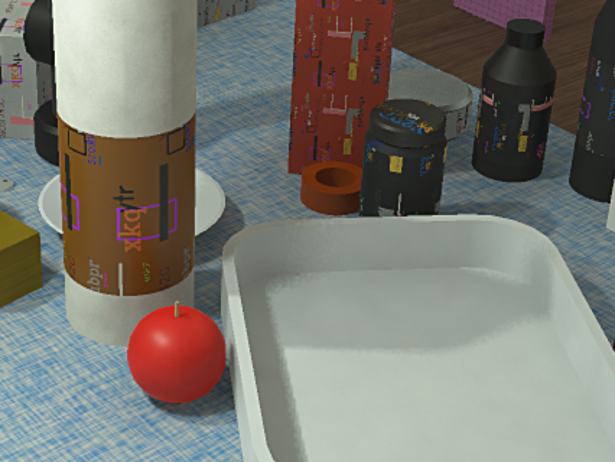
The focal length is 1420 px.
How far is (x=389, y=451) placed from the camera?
85.6cm

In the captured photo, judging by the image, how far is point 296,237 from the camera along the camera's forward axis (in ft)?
3.299

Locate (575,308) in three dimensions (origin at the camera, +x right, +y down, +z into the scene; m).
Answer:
(0.173, 0.050, 0.933)

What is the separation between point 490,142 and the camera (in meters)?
1.148

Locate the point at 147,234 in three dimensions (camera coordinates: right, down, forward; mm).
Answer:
(-101, 2, 897)

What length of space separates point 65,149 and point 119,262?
0.080 meters

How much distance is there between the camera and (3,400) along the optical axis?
88.1 centimetres

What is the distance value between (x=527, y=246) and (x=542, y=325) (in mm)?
63

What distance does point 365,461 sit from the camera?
0.847m

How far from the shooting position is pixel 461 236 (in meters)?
1.024

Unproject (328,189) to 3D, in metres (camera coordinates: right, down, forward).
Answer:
(0.016, -0.032, 1.095)

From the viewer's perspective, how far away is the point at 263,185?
3.723ft

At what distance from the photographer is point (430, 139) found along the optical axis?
101.8 centimetres

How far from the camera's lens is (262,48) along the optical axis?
4.485 ft
